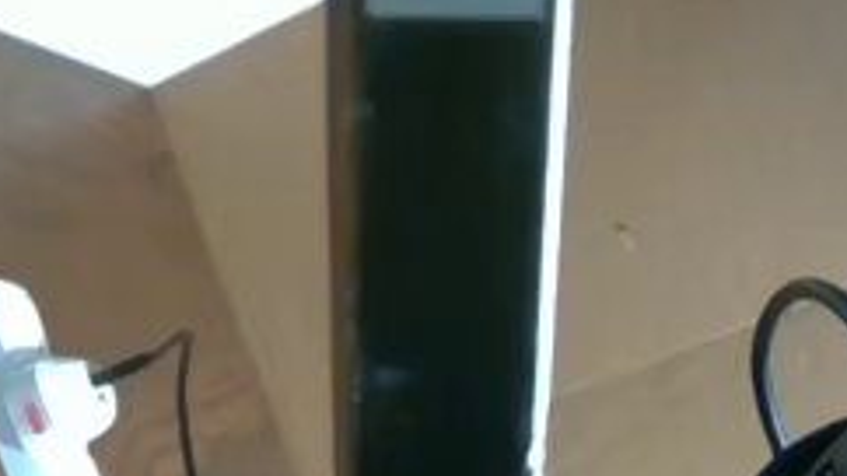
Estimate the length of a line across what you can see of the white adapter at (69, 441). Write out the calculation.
True span: about 6.2 cm
Edge pixels: (5, 467), (109, 425)
Apparent span = sqrt((109 - 5)^2 + (467 - 425)^2) = 112 px
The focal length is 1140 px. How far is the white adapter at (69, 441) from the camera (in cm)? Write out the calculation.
Depth = focal length * true span / apparent span = 1140 * 6.2 / 112 = 63.1 cm
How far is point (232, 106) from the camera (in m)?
1.063
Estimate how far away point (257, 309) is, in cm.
107.6
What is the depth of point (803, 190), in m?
0.932
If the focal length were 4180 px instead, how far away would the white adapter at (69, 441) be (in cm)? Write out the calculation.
Depth = focal length * true span / apparent span = 4180 * 6.2 / 112 = 231.4 cm
